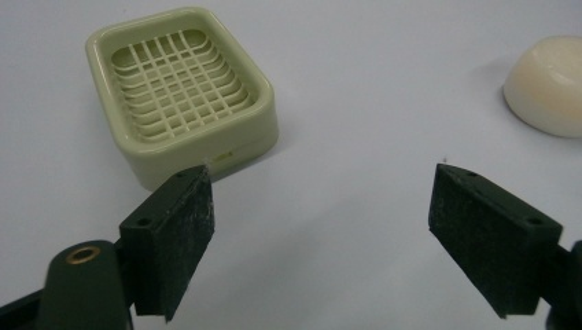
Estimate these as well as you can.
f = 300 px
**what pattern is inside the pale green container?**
It has a grid of crossing slats with open gaps between them.

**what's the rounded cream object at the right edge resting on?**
the white surface

**Estimate the distance between the camera and the point at (533, 190). Answer in a sentence.**
The camera depth at the point at (533, 190) is 166 mm.

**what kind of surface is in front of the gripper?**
It's a plain, smooth white surface, like a tabletop.

**How far away does the point at (126, 79) sit from the point where this was shot? Answer in a sentence.**
The camera is separated from the point at (126, 79) by 189 mm.

**What depth does the camera see the dish at (183, 90) at? Answer in a sentence.**
Measured from the camera, the dish at (183, 90) is 184 mm away.

**What's the depth to the point at (94, 54)? Answer in a sentence.**
The z-distance from the camera to the point at (94, 54) is 180 mm.

